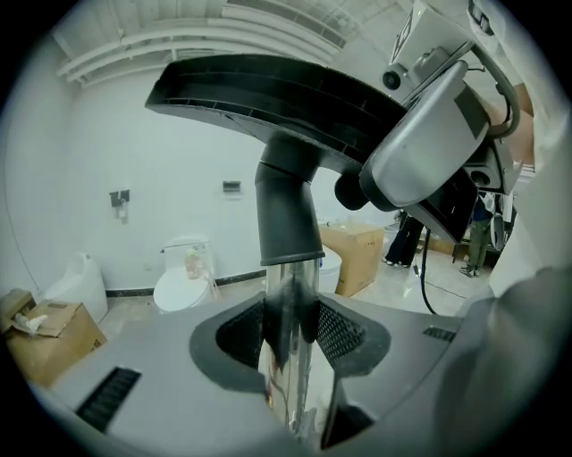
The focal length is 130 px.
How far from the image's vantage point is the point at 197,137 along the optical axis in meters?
0.993

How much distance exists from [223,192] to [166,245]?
27.24 inches

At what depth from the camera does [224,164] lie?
3.840ft

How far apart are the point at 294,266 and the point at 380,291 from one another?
161.0 centimetres

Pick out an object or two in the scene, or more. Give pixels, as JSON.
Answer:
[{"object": "shiny metal vacuum wand", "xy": [290, 357]}]

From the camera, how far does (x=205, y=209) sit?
3.816 feet

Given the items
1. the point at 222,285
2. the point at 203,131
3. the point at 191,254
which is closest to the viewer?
the point at 191,254

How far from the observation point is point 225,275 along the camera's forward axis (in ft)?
4.472

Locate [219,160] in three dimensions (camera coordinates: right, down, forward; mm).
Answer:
(-661, -642, 1138)

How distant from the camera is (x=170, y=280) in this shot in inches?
25.82

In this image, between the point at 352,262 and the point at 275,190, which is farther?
the point at 352,262

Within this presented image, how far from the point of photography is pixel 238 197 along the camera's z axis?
129.6 centimetres

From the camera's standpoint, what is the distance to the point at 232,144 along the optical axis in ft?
3.808

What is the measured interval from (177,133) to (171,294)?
1345 mm

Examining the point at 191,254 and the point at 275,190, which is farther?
the point at 191,254

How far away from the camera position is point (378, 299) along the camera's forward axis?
1.080 m

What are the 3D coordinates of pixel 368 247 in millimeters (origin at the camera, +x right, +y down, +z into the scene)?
(744, 195, 1137)

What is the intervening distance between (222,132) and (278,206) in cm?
149.2
